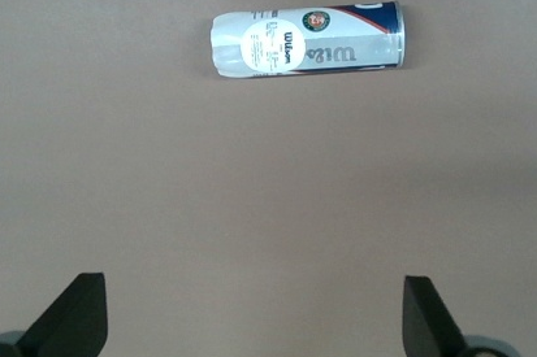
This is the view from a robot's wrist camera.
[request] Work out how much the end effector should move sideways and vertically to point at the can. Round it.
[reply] About 1in to the right and 4in up.
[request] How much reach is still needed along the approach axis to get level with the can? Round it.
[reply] Around 16in to go.
